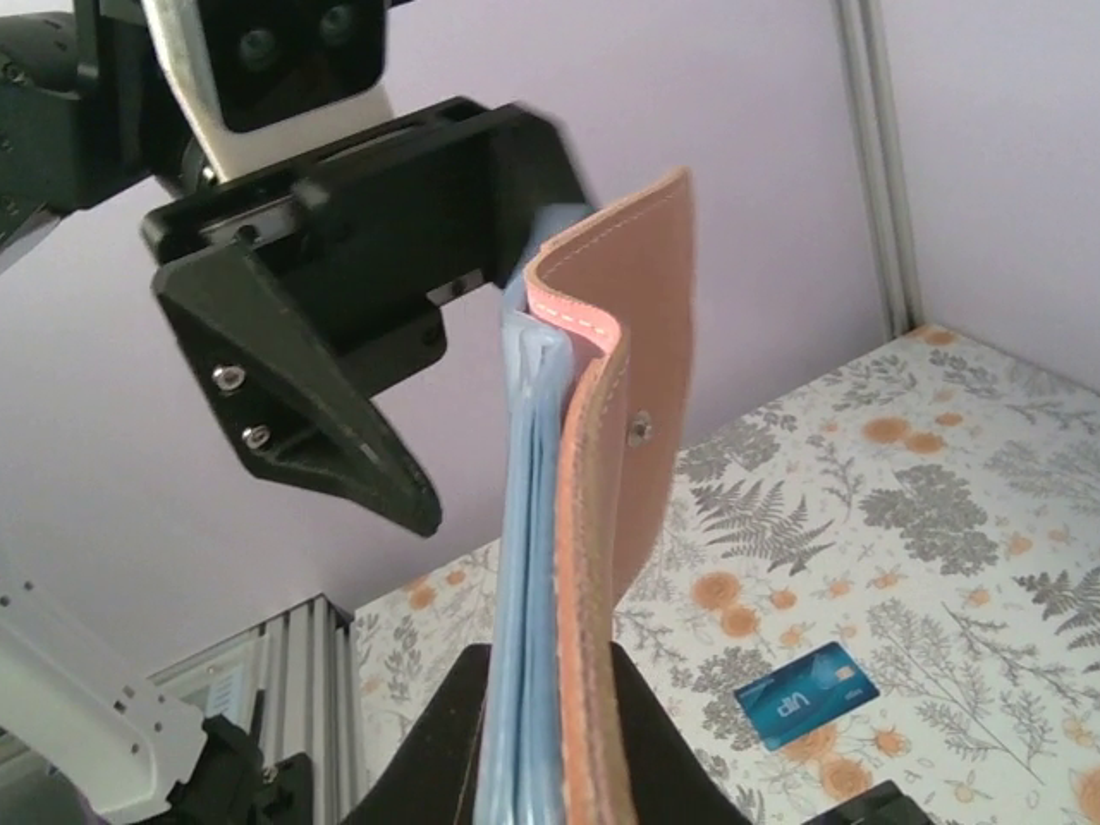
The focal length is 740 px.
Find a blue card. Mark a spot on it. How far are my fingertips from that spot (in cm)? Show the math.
Where the fingertips would meet: at (552, 682), depth: about 9.5 cm
Blue card: at (815, 688), depth: about 51.5 cm
Ahead = object depth - fingertip depth = 51.5 - 9.5 = 42.0 cm
Right of the fingertips: about 19.3 cm
Down from the fingertips: about 15.5 cm
Distance = sqrt(ahead^2 + right^2 + down^2) = sqrt(42.0^2 + 19.3^2 + 15.5^2) = 48.8 cm
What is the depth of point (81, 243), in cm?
61.1
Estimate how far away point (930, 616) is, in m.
0.525
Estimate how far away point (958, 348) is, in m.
0.759
